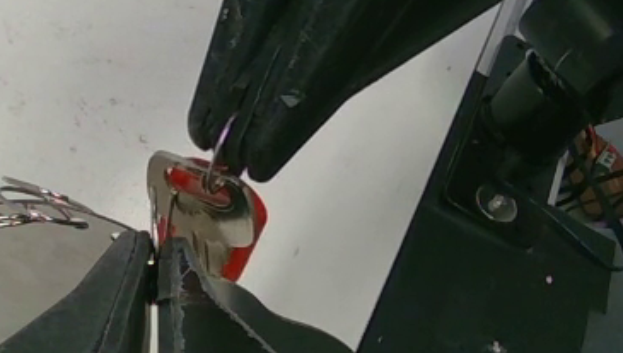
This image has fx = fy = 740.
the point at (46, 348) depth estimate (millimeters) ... 83
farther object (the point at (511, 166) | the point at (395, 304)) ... point at (511, 166)
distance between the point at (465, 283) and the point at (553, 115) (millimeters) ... 134
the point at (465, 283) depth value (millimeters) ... 492
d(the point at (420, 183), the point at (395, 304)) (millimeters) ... 100
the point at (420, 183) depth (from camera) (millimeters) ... 530
